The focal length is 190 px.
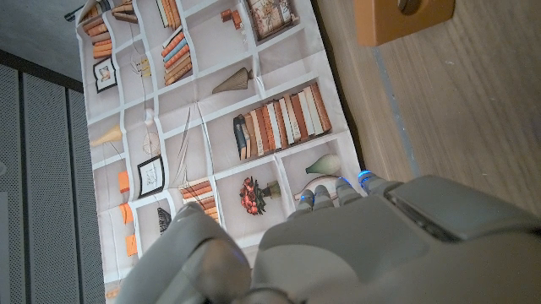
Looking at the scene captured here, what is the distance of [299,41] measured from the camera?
20.46 inches

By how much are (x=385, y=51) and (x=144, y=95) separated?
712 mm

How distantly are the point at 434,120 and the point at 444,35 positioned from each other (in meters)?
0.067

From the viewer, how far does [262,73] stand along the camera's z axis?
1.749ft

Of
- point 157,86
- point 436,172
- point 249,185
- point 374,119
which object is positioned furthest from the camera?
point 157,86

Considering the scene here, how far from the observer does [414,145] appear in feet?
0.732

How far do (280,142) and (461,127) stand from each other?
37.1 centimetres

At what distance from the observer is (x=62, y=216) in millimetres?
1041

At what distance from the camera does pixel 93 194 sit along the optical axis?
1.186 metres

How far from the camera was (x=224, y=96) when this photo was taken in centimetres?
55.6

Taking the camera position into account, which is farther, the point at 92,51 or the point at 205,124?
the point at 92,51

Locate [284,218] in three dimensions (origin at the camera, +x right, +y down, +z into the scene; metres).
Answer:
(0.035, 0.138, 0.495)

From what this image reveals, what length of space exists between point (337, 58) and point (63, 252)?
5.074 feet

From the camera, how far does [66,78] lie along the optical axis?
1236 mm

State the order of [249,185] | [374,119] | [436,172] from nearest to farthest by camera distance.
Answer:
[436,172], [374,119], [249,185]

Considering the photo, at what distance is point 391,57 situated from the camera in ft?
0.738

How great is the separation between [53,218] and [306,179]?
1.385m

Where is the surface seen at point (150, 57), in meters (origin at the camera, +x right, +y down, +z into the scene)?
(-0.421, -0.334, 0.650)

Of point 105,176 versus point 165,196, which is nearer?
point 165,196

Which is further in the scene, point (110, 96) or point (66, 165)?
point (66, 165)

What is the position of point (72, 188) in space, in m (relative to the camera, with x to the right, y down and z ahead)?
(-1.178, 0.148, 1.108)

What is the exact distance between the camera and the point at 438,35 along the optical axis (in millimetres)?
151

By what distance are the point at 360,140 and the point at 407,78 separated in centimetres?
24.7
